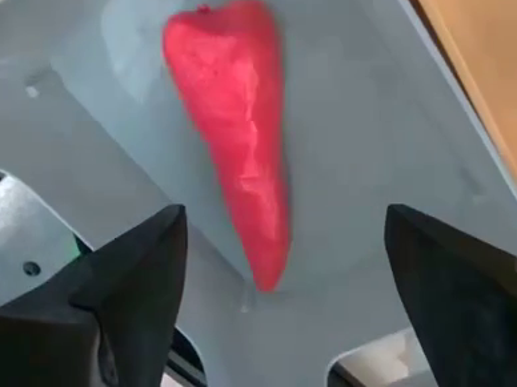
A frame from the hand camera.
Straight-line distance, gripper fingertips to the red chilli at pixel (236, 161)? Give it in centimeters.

7.0 cm.

